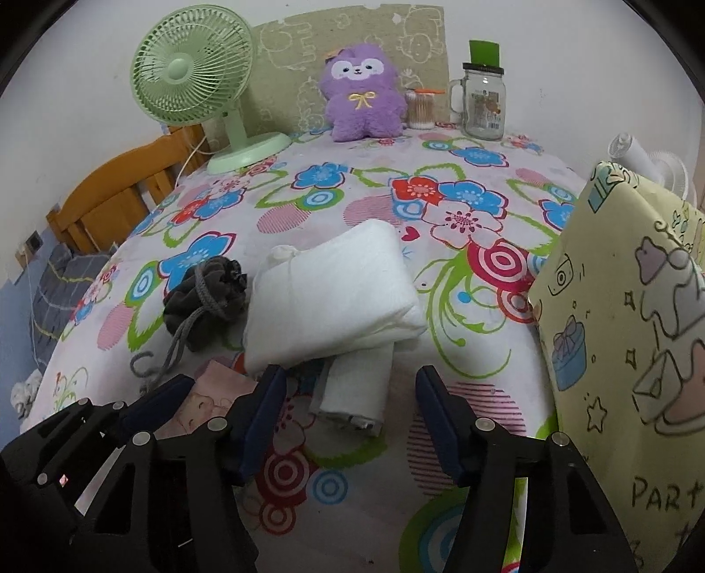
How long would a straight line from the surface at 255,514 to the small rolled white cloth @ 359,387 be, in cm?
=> 7.8 centimeters.
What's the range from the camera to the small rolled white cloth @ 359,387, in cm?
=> 10.8 centimeters.
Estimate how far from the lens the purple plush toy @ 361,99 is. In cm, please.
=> 34.7 centimeters.
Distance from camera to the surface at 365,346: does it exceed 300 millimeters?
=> Nope.
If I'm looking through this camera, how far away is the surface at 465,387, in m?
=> 0.118 meters.
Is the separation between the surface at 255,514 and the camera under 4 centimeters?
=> Nope.
